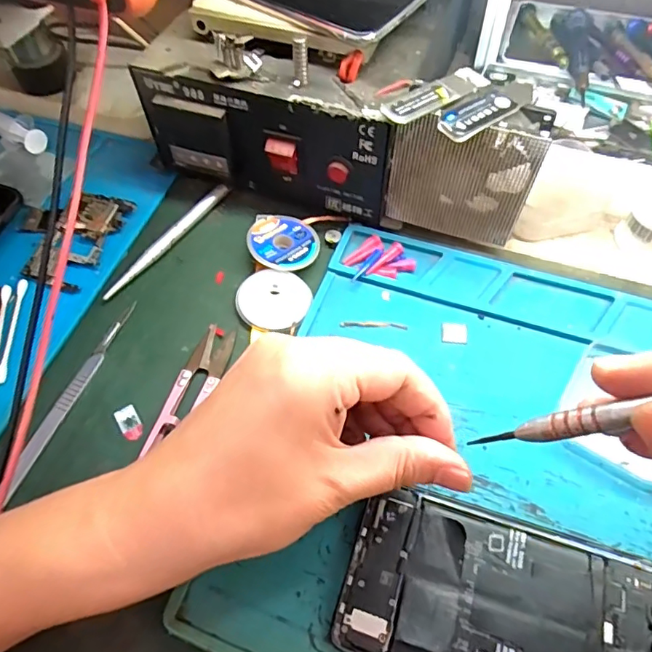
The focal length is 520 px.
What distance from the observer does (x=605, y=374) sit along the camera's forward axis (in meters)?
0.160

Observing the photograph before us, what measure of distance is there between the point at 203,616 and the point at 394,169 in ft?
0.829

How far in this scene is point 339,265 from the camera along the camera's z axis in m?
0.325

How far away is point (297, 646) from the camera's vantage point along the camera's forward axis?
21.7 cm

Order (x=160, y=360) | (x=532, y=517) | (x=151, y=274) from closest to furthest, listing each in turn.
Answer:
(x=532, y=517) < (x=160, y=360) < (x=151, y=274)

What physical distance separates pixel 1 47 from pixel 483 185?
323mm

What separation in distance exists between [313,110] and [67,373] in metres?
0.201

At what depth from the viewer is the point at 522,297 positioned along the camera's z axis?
12.17 inches

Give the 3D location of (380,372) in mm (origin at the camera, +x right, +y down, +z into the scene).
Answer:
(20, 17, 190)

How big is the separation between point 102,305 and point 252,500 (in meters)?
0.195

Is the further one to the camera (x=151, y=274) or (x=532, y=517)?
(x=151, y=274)

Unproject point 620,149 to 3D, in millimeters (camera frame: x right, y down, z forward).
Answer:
(215, -129, 376)

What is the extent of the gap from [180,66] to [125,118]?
0.122 metres

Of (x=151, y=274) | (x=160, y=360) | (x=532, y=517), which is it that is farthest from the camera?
(x=151, y=274)

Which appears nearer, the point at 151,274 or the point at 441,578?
the point at 441,578

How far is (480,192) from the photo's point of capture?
30.5 centimetres

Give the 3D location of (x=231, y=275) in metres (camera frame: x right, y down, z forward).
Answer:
(-0.060, -0.032, 0.326)

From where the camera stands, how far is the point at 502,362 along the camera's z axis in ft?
0.940

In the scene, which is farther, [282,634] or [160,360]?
[160,360]

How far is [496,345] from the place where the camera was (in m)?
0.293

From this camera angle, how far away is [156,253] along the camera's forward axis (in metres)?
0.333

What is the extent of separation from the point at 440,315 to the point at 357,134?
11.3cm

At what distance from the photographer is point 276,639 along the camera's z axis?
0.219 metres
